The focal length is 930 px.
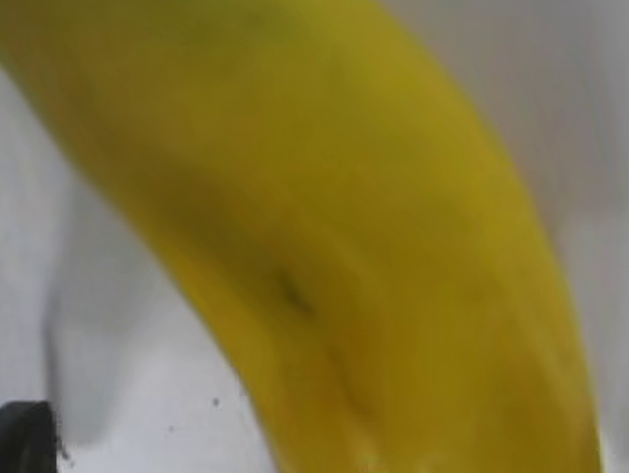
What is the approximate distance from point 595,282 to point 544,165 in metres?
0.018

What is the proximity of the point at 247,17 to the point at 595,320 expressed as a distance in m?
0.060

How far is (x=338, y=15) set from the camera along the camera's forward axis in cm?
11.1

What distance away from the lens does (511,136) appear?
11.7 cm

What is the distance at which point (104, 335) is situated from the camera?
12.7cm

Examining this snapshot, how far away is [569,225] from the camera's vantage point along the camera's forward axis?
0.121 metres

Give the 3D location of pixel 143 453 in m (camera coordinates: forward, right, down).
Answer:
(0.132, -0.024, 0.030)

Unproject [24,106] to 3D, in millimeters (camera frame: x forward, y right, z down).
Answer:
(118, -36, -16)

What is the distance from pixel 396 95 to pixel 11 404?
0.198 ft

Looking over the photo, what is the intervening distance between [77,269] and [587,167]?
67 millimetres

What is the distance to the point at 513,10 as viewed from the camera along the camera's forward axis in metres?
0.113

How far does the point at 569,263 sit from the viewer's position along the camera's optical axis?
0.122 m

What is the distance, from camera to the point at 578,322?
0.123 m

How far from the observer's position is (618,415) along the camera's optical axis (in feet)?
0.421
